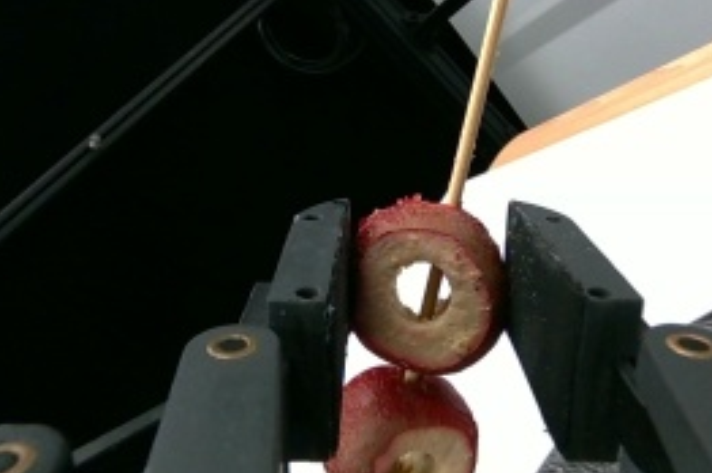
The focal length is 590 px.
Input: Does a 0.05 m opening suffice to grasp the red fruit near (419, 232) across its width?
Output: yes
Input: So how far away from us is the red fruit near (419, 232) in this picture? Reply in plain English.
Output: That's 0.088 m.
